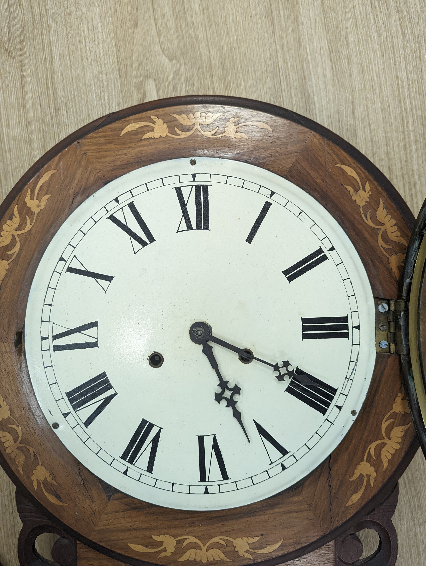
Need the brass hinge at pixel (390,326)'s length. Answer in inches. 1.8 inches
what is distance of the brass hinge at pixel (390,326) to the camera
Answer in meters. 0.652 meters
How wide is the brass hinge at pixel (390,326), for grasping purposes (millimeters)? 22 millimeters
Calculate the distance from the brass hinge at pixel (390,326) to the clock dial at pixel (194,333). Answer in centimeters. 17.2 centimeters
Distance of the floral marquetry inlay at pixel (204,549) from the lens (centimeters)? 63.6 centimeters
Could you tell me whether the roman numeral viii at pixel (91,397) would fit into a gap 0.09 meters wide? yes
